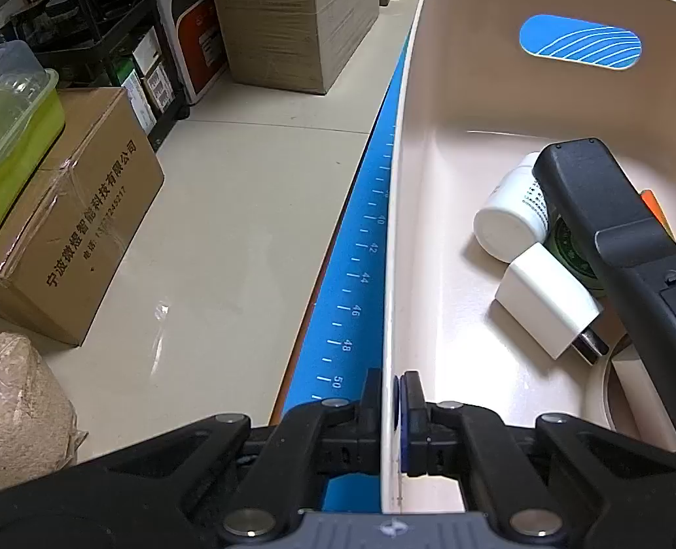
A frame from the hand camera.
spatial distance the white plug adapter seen at column 545, row 299 to the black remote seen at column 650, row 282:
5 cm
the black shelf rack seen at column 87, row 8 to the white bottle seen at column 509, row 223 depth separation:
46 cm
spatial distance the black shelf rack seen at column 87, row 8 to the tape roll seen at column 598, row 394:
92 cm
the tape roll seen at column 598, row 394 depth:
20 cm
spatial distance the white bottle seen at column 509, row 223 to point column 266, row 330:
59 cm
the black remote seen at column 650, row 282 range from camera:
18 cm
distance point column 20, row 216 to point column 186, row 479:
73 cm
point column 157, row 396 z distance from camera:
73 cm
